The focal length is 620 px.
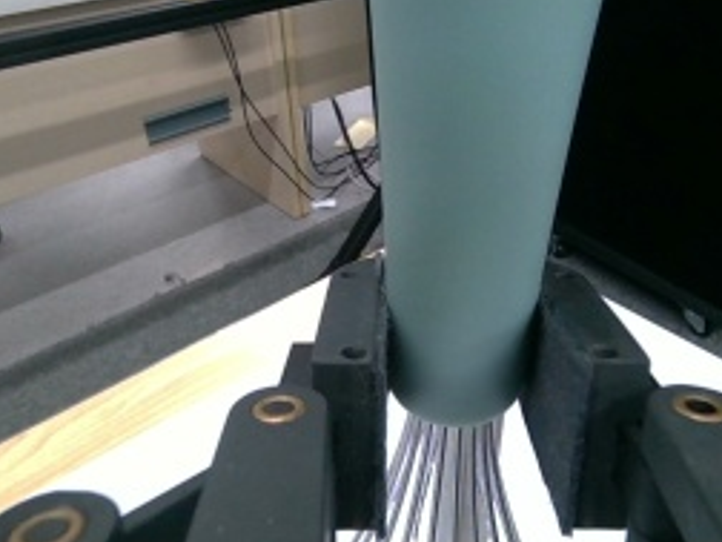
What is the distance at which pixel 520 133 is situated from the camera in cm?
7.0

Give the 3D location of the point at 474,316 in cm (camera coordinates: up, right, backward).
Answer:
(-0.6, 1.6, -8.6)

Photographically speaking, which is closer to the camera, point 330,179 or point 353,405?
point 353,405

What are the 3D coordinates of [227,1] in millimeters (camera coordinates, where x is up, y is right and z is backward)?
(456, -224, -1065)

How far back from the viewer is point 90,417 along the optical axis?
18.58 inches

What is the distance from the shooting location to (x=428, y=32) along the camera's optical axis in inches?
2.57

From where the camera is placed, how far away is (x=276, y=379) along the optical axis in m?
0.476

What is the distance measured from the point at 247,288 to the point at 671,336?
127.4 centimetres

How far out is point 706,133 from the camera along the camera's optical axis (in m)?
1.103

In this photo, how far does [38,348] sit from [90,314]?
0.462 feet

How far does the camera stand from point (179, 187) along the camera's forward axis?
2035 millimetres

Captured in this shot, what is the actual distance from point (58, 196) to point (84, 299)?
1.906 ft

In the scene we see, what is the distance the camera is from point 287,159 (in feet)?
5.699

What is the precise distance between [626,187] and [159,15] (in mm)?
955

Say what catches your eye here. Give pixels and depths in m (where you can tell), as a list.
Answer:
- wires (448, 520)
- teal handle (477, 147): 0.071 m

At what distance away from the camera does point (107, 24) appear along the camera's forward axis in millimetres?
978

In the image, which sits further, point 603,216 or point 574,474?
point 603,216

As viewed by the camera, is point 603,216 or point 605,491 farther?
point 603,216
